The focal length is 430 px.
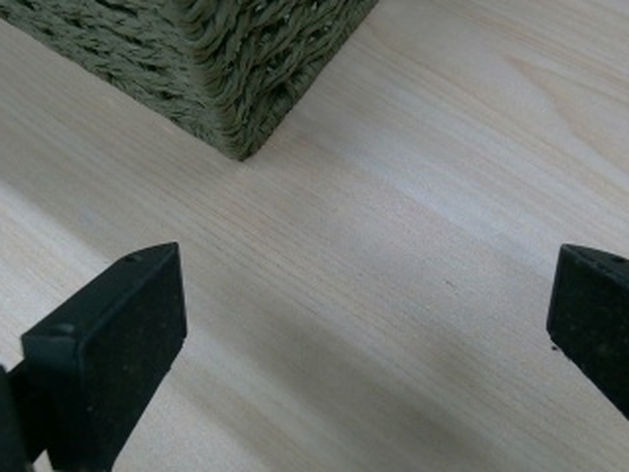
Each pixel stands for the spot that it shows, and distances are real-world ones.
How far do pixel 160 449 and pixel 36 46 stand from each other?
15.7 centimetres

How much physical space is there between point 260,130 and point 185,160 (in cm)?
2.9

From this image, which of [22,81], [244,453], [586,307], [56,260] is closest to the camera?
[586,307]

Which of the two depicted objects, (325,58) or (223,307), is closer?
(223,307)

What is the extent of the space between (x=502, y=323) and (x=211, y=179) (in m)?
0.105

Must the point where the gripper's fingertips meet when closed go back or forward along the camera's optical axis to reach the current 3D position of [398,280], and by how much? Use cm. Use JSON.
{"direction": "forward", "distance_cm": 2.2}

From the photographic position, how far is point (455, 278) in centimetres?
13.3

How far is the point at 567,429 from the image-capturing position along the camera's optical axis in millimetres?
118

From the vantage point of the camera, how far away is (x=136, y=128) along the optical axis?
15.6 cm

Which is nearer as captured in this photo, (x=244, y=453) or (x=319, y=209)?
(x=244, y=453)

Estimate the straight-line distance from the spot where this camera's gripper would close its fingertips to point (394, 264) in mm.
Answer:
27

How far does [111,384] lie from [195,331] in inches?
2.60

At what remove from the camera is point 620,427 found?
11.7 centimetres

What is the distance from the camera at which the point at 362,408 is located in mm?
123

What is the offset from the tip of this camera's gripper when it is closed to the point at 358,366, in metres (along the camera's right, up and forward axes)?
(0.000, -0.032, 0.014)

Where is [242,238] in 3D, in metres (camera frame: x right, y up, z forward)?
(-0.023, -0.001, 0.141)

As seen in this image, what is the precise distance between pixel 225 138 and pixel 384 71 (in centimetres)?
6.7

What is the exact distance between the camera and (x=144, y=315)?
0.248 ft

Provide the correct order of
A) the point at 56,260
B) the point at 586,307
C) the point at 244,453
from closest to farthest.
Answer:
the point at 586,307 → the point at 244,453 → the point at 56,260

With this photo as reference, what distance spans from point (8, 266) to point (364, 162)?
0.122m

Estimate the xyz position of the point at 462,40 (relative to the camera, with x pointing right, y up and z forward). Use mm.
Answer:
(57, 75, 161)

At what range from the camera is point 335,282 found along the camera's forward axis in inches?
5.30

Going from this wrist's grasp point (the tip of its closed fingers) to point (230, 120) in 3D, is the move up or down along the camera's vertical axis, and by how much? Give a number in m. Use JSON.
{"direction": "up", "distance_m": 0.040}

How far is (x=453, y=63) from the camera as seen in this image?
0.158m

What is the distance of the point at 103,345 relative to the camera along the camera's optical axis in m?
0.064

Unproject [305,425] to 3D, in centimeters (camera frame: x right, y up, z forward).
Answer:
(-0.2, -5.4, 12.2)

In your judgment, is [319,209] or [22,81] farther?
[22,81]
